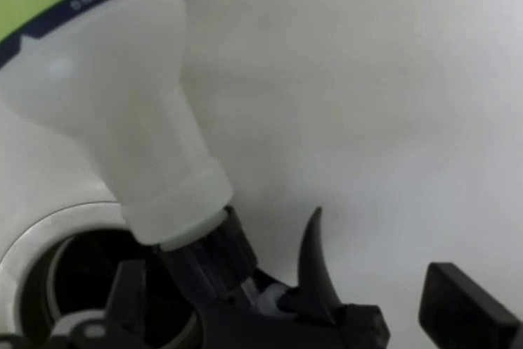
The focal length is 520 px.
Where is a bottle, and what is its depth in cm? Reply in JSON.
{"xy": [76, 37], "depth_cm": 14.1}
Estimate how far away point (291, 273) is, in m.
0.230
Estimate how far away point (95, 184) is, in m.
0.223
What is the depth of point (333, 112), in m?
0.210
